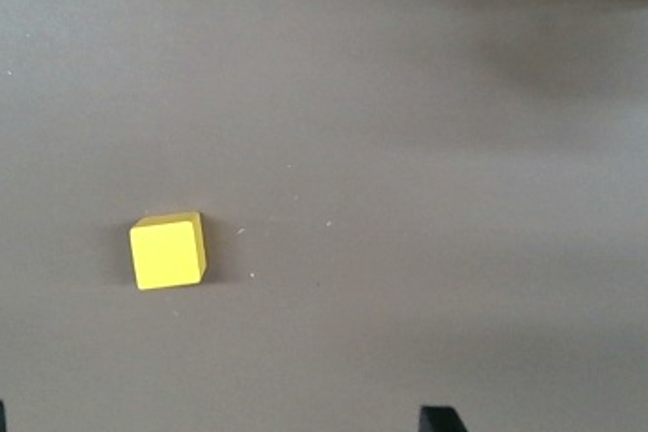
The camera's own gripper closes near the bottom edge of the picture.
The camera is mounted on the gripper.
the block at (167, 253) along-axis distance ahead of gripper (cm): 37.1
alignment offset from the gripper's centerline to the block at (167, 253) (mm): 60 to the left, then 48 down
